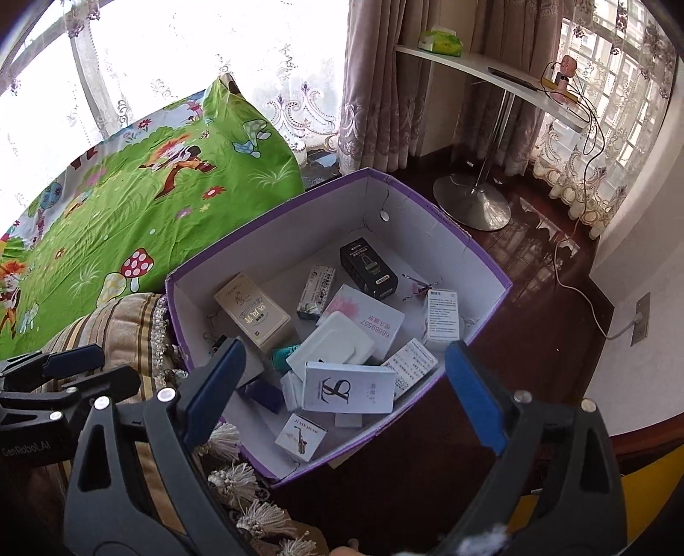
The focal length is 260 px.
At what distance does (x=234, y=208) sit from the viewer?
312mm

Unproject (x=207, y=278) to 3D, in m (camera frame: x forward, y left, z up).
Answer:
(0.288, 0.168, -0.015)

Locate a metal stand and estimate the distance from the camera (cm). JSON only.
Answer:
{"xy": [483, 200], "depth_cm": 117.5}

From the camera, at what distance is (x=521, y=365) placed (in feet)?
2.522

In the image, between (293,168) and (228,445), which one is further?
(293,168)

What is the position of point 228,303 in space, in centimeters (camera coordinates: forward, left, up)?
(29.5, 14.3, -4.6)

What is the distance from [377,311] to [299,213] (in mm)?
155

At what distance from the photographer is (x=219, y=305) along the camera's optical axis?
0.324 m

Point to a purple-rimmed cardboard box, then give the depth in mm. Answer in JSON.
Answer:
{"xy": [273, 223], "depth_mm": 308}

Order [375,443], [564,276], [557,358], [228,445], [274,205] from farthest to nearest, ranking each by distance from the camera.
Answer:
[564,276], [557,358], [375,443], [274,205], [228,445]

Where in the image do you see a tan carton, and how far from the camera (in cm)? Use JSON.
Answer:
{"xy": [252, 314], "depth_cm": 28.8}

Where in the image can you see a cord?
(604,333)

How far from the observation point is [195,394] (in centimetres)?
6.8

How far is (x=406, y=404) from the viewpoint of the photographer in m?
0.181

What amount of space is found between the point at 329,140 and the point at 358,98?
0.327 m

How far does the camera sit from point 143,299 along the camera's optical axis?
22.0 centimetres

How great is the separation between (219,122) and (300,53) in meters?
0.535

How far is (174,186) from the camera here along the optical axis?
35.9 centimetres

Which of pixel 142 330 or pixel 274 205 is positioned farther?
pixel 274 205

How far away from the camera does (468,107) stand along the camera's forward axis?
117.7cm

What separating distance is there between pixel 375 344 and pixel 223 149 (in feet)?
1.295
